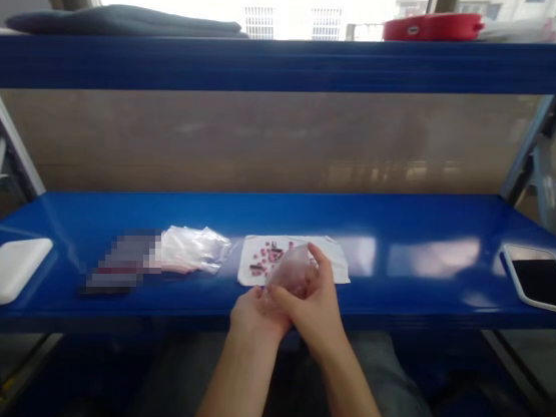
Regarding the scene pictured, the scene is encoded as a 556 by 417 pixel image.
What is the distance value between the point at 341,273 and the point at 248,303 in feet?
0.60

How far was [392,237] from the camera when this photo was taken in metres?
1.01

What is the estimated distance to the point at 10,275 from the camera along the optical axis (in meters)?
0.50

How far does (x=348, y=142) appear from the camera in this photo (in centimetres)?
93.3

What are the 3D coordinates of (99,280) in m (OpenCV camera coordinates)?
(-0.254, 0.131, 0.499)

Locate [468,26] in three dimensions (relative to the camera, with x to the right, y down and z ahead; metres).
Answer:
(0.155, -0.196, 0.223)

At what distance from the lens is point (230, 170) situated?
1.12 metres

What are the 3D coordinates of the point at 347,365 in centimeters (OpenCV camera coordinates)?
(6.5, 19.0, 33.4)

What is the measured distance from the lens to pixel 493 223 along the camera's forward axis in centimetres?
80.5

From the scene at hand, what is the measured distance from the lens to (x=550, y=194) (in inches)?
25.89

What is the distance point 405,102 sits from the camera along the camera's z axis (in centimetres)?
79.7

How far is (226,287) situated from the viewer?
51.8cm

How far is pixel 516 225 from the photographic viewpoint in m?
0.77
